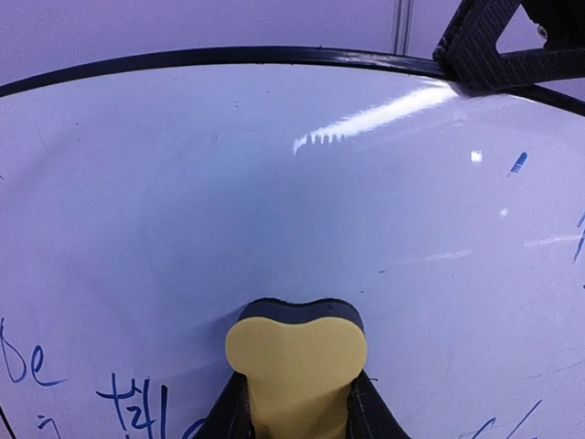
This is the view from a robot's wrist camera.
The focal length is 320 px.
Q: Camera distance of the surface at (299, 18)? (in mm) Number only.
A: 486
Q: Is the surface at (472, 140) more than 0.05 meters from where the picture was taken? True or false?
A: True.
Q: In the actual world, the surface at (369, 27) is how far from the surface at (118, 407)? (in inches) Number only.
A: 27.6
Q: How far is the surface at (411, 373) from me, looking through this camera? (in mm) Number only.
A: 98
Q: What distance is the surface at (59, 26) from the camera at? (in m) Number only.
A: 0.293
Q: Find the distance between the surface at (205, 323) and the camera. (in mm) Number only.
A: 104
